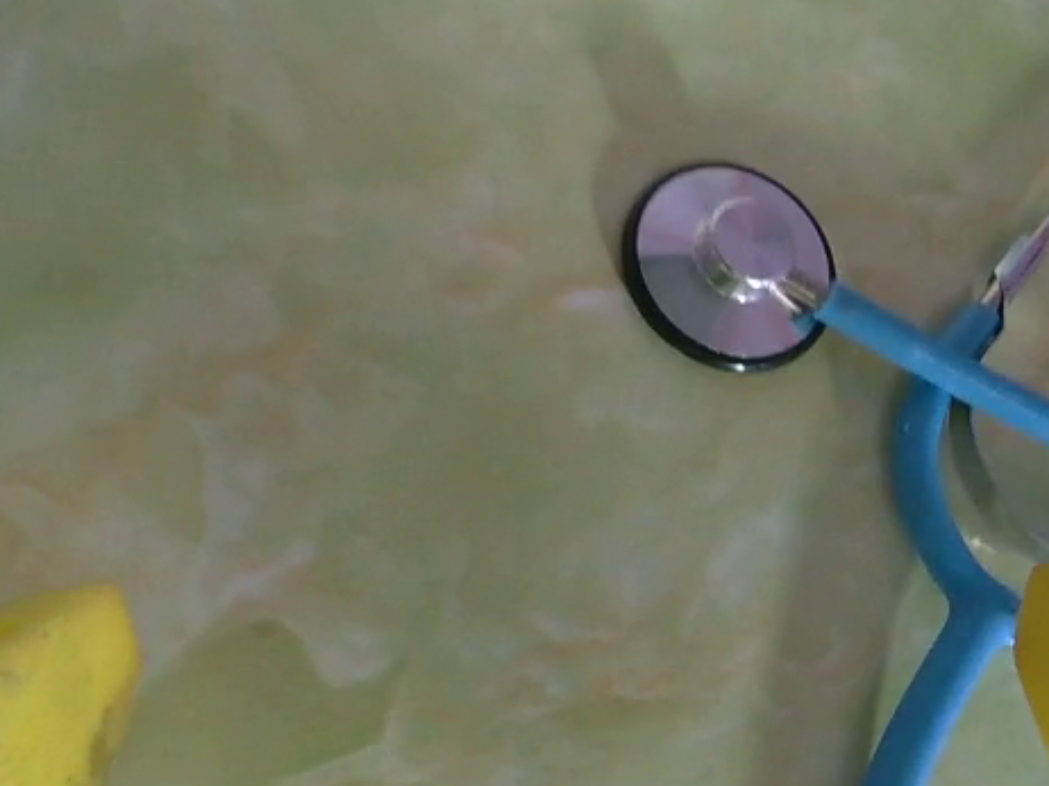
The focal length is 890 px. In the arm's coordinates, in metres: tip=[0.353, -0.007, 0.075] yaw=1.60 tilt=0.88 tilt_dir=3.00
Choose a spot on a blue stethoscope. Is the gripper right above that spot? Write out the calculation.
Blue stethoscope: pixel (938, 387)
Where the gripper would land: (500, 643)
Error right in the picture ≈ 0.084 m
Error up in the picture ≈ 0.046 m
Picture right, in the arm's axes = (cos(yaw), sin(yaw)) = (cos(1.60), sin(1.60)) = (-0.029, 1.000)
Picture up, in the arm's axes = (-sin(yaw), cos(yaw)) = (-1.000, -0.029)
Move = error right × picture right + error up × picture up = 0.084 × (-0.029, 1.000) + 0.046 × (-1.000, -0.029) = (-0.048, 0.083) m
Target = tip + move = (0.353, -0.007) + (-0.048, 0.083) = (0.305, 0.076) m
Distance to move = √((-0.048)² + 0.083²) = 0.096 m
Lined up (within 0.02 m)? 0.096 ≥ 0.02, so no
